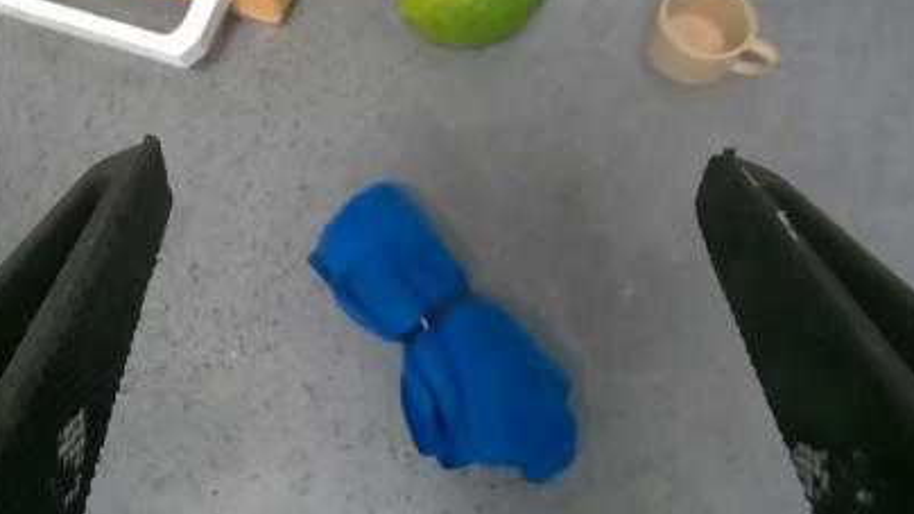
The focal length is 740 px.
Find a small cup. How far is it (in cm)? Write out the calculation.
Location: (706, 41)
Edge pixels: (654, 30), (756, 30)
Size in pixels = 756 - 654 = 102 px
Physical size: about 5.8 cm
Distance from the camera = focal length * physical size / size in pixels = 740 * 5.8 / 102 = 42.1 cm
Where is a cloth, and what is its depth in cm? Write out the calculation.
Location: (485, 386)
Edge pixels: (328, 227), (550, 477)
Size in pixels = sqrt((550 - 328)^2 + (477 - 227)^2) = 334 px
Physical size: about 16.7 cm
Distance from the camera = focal length * physical size / size in pixels = 740 * 16.7 / 334 = 37.0 cm
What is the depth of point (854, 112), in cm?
44.5
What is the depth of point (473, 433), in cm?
35.7
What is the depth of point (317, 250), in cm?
40.0
